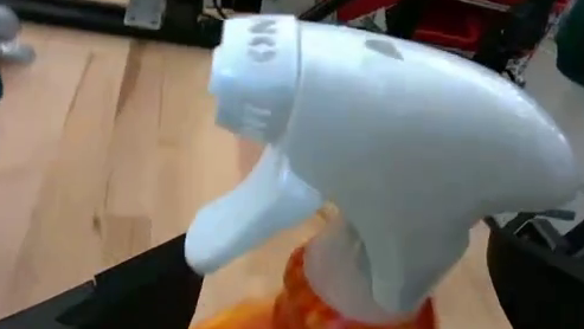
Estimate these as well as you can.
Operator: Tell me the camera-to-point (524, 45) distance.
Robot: about 27.7 inches
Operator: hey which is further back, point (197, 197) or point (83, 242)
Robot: point (197, 197)
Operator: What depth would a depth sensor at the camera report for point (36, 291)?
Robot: about 12.1 inches
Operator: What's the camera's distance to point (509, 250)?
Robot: about 3.6 inches
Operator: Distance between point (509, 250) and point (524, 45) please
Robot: about 30.0 inches
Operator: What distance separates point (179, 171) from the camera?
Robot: about 17.8 inches
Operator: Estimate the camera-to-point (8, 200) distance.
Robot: about 14.6 inches
